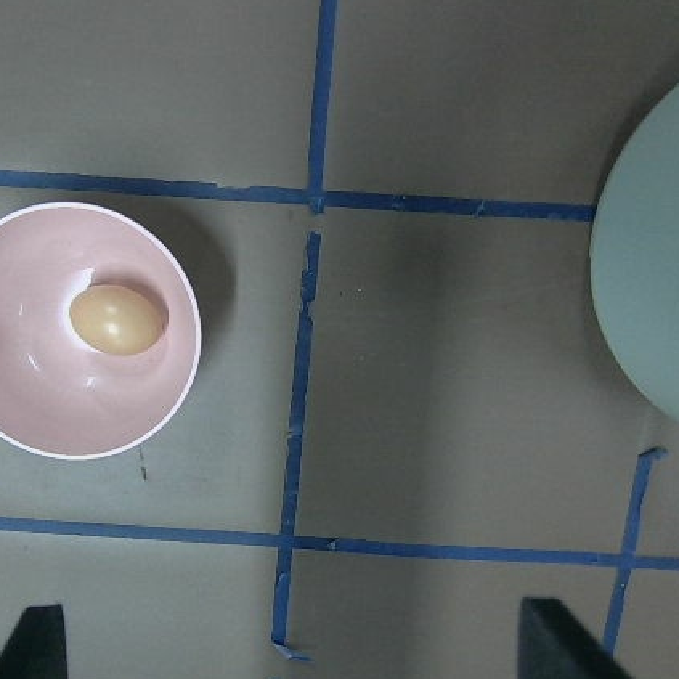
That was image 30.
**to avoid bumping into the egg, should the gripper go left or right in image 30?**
right

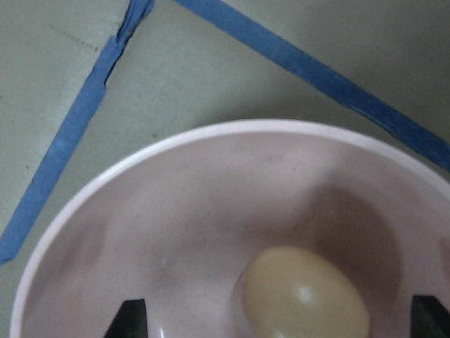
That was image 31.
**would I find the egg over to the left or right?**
right

